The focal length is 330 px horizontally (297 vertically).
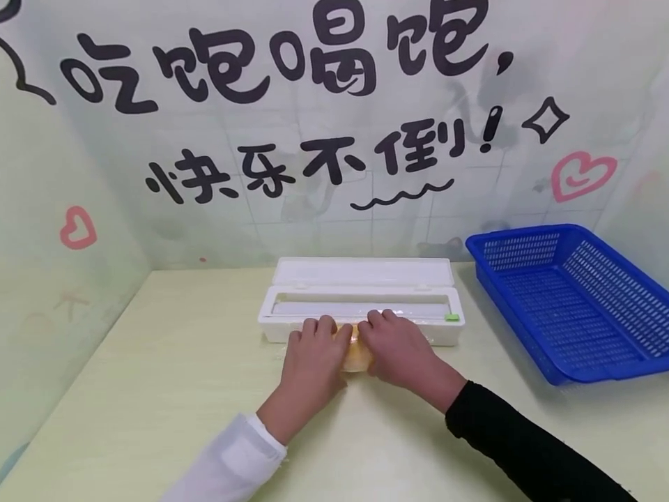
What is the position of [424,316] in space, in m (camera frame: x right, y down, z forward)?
(0.154, 0.123, 0.555)

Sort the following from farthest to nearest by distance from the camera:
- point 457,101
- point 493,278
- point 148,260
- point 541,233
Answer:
1. point 148,260
2. point 541,233
3. point 493,278
4. point 457,101

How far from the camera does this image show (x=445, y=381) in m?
0.390

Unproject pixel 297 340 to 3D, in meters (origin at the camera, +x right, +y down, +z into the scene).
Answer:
(-0.051, 0.138, 0.469)

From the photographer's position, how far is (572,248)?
2.177ft

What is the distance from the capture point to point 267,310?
0.588 metres

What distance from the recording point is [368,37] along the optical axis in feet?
1.481

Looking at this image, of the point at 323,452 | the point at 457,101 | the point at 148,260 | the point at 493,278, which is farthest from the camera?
the point at 148,260

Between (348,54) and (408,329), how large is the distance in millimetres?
435

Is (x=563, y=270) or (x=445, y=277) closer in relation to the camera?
(x=445, y=277)

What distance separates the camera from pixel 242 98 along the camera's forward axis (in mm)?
519

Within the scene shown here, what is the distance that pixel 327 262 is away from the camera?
64.1 cm

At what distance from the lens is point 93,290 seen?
642 millimetres

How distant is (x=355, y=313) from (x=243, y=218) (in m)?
0.310

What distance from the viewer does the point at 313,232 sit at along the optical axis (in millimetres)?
703

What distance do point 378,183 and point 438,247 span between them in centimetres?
23.4

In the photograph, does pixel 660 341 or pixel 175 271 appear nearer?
pixel 660 341

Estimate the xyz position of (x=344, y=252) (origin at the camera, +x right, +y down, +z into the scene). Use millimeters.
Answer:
(24, 3, 738)

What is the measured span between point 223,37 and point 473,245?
55.5 centimetres

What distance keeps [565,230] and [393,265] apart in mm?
377

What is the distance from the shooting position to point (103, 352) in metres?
0.633

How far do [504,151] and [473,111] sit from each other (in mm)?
102

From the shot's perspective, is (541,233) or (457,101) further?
(541,233)
